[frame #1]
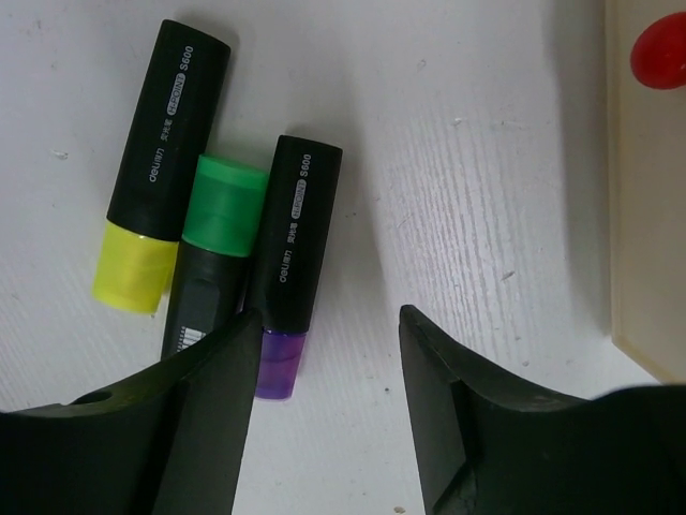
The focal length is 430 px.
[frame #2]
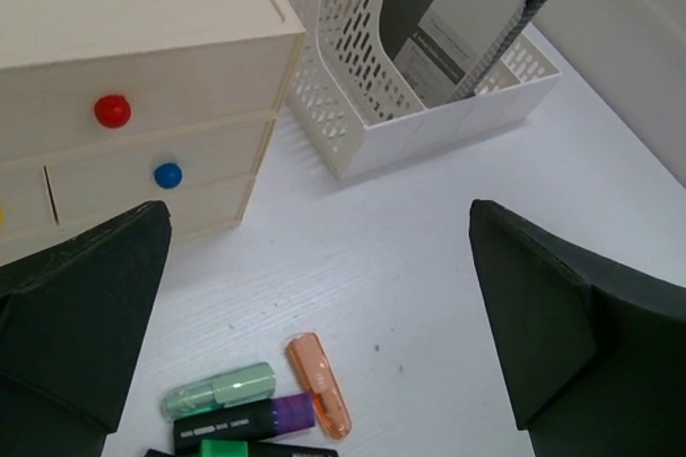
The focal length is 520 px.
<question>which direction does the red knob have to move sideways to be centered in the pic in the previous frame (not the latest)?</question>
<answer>Left.</answer>
